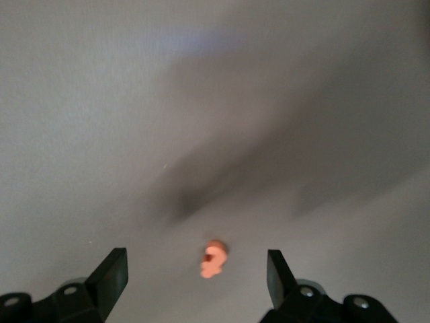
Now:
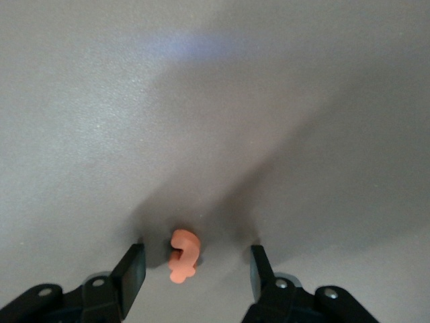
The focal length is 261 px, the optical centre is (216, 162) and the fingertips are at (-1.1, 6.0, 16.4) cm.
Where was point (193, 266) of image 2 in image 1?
[219, 265]
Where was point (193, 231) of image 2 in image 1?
[220, 241]
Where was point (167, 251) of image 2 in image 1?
[200, 255]
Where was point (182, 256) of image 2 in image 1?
[211, 258]
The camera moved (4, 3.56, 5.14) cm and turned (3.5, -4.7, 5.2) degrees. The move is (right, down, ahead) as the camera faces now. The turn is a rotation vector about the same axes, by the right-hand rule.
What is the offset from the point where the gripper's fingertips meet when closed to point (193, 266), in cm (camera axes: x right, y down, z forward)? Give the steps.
In image 1: (219, 265)
Lens distortion: small
With the camera's turn undone = (219, 265) rotated by (-3.5, 4.7, -5.2) degrees = (251, 283)
Parallax in x = 251 - 193 = 58 px
Pixels from centre = 251 - 216 = 35 px
Depth = (focal length * move right - pixels from centre * move ahead) / parallax = (261 * 4 - 35 * 5.14) / 58 = (1044 - 179.9) / 58 = 864.1 / 58 = 14.9 cm
Right of the camera = (x - centre x) * depth / focal length = (193 - 216) * 14.9 / 261 = -1.3 cm
Down from the camera = (y - centre y) * depth / focal length = (266 - 162) * 14.9 / 261 = 5.9 cm
Offset = (right, down, depth) - fingertips = (-1.3, 5.9, 14.9) - (-1.1, 6.0, 16.4) = (-0.2, -0.1, -1.5) cm
Between the fingers? yes
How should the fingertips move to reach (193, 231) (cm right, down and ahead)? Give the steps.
In image 1: (220, 241)
Lens distortion: small
With the camera's turn undone = (220, 241) rotated by (-3.5, 4.7, -5.2) degrees = (250, 258)
Parallax in x = 250 - 193 = 57 px
Pixels from centre = 250 - 216 = 34 px
Depth = (focal length * move right - pixels from centre * move ahead) / parallax = (261 * 4 - 34 * 5.14) / 57 = (1044 - 174.76) / 57 = 869.24 / 57 = 15.2 cm
Right of the camera = (x - centre x) * depth / focal length = (193 - 216) * 15.2 / 261 = -1.3 cm
Down from the camera = (y - centre y) * depth / focal length = (231 - 162) * 15.2 / 261 = 4.0 cm
Offset = (right, down, depth) - fingertips = (-1.3, 4.0, 15.2) - (-1.1, 6.0, 16.4) = (-0.2, -2.0, -1.2) cm
Between the fingers? no
